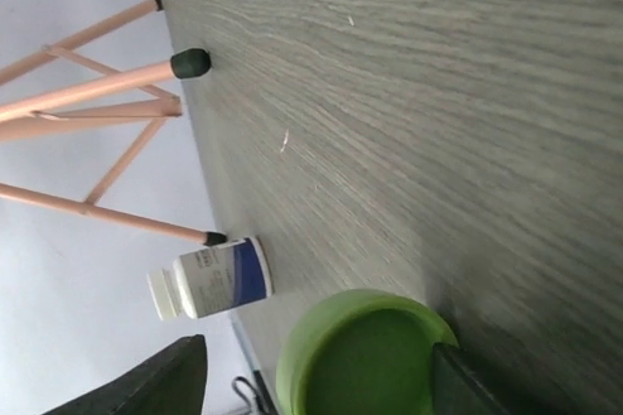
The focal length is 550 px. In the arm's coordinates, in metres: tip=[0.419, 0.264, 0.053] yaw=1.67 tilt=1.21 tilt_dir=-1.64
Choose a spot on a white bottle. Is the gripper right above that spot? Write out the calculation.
White bottle: pixel (216, 280)
Where the gripper would land: (313, 349)
Error right in the image ≈ -0.218 m
Error up in the image ≈ -0.151 m (measured parallel to the ground, though from here the point appears above the landing spot)
Image right, in the arm's axes = (cos(yaw), sin(yaw)) = (cos(1.67), sin(1.67)) = (-0.099, 0.995)
Image up, in the arm's axes = (-sin(yaw), cos(yaw)) = (-0.995, -0.099)
Move = error right × image right + error up × image up = -0.218 × (-0.099, 0.995) + (-0.151) × (-0.995, -0.099) = (0.172, -0.202) m
New position = tip + move = (0.419, 0.264) + (0.172, -0.202) = (0.591, 0.062) m
Distance to move = √(0.172² + (-0.202)²) = 0.265 m
Lined up (within 0.02 m)? 0.265 ≥ 0.02, so no
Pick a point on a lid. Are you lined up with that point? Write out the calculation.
Lid: pixel (163, 295)
Where the gripper would land: (313, 349)
Error right in the image ≈ -0.225 m
Error up in the image ≈ -0.159 m (measured parallel to the ground, though from here the point appears above the landing spot)
Image right, in the arm's axes = (cos(yaw), sin(yaw)) = (cos(1.67), sin(1.67)) = (-0.099, 0.995)
Image up, in the arm's axes = (-sin(yaw), cos(yaw)) = (-0.995, -0.099)
Move = error right × image right + error up × image up = -0.225 × (-0.099, 0.995) + (-0.159) × (-0.995, -0.099) = (0.180, -0.208) m
New position = tip + move = (0.419, 0.264) + (0.180, -0.208) = (0.599, 0.056) m
Distance to move = √(0.180² + (-0.208)²) = 0.275 m
Lined up (within 0.02 m)? 0.275 ≥ 0.02, so no
